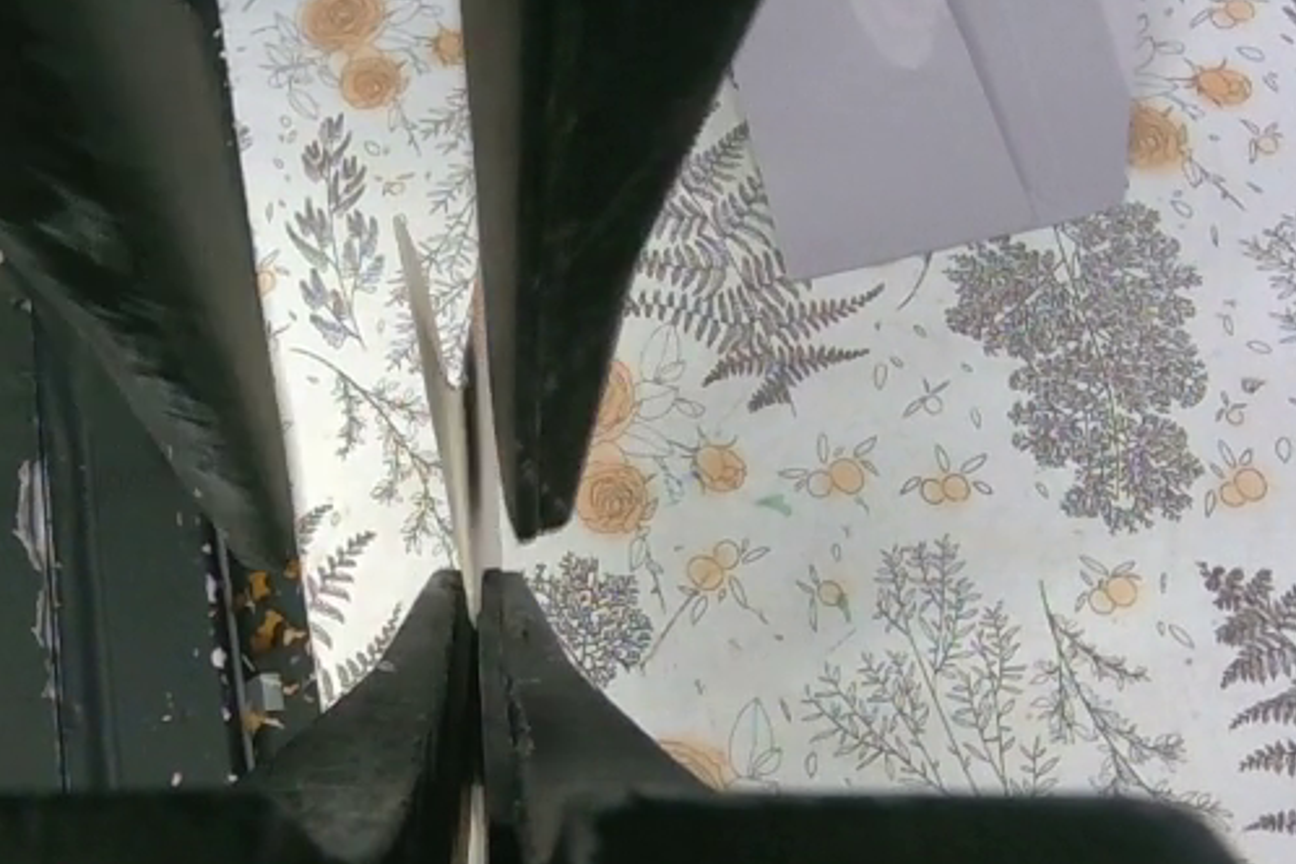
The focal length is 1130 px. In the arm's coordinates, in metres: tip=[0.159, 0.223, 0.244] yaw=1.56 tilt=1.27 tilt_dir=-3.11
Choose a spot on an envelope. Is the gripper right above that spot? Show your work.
Envelope: at (938, 48)
Going straight down, the gripper lands at: (581, 792)
Gap right in the picture ≈ 0.147 m
Gap up in the picture ≈ 0.270 m
Picture right, in the arm's axes = (cos(yaw), sin(yaw)) = (cos(1.56), sin(1.56)) = (0.011, 1.000)
Picture up, in the arm's axes = (-sin(yaw), cos(yaw)) = (-1.000, 0.011)
Move = gap right * picture right + gap up * picture up = 0.147 * (0.011, 1.000) + 0.270 * (-1.000, 0.011) = (-0.268, 0.150) m
New position = tip + move = (0.159, 0.223) + (-0.268, 0.150) = (-0.109, 0.373) m
Length of the move = sqrt((-0.268)^2 + 0.150^2) = 0.307 m
Lined up (within 0.02 m)? 0.307 >= 0.02, so no
